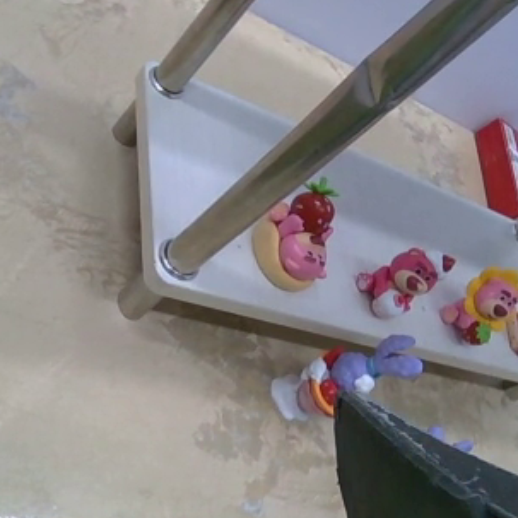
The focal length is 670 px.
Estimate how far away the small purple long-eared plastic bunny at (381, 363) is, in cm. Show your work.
True size ~ 5.4 cm
Edges: (333, 378), (408, 355)
Size in the image = sqrt((408 - 333)**2 + (378 - 355)**2) = 78 px
Depth = focal length * true size / size in the image = 670 * 5.4 / 78 = 46.4 cm
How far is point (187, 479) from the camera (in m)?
0.442
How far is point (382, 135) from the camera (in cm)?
80.2
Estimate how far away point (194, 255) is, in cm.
41.4
